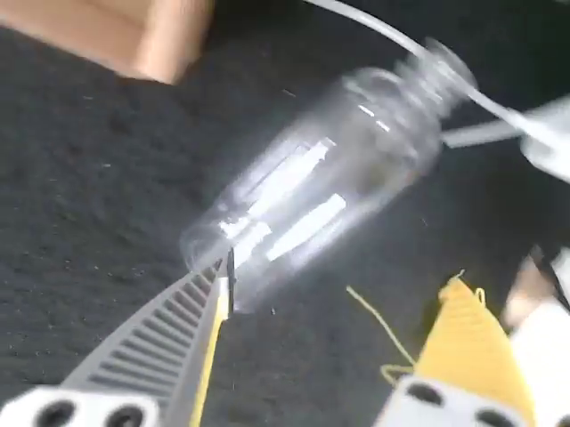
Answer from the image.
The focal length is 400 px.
**Where along the depth axis is the spot at pixel (192, 218), counting from the camera? (Unit: cm)**
18.2 cm

**Where along the depth axis is the spot at pixel (351, 60), counting from the camera? (Unit: cm)**
15.4 cm

**Where along the depth axis is the spot at pixel (522, 406), counting from the camera? (Unit: cm)**
7.4 cm

**Where along the depth axis is the spot at pixel (311, 350), counting from the camera? (Unit: cm)**
21.0 cm

**Where along the depth axis is the spot at pixel (440, 248), counting from the camera? (Unit: cm)**
18.5 cm

**Where along the depth axis is the spot at pixel (432, 42), counting from the camera? (Unit: cm)**
15.1 cm

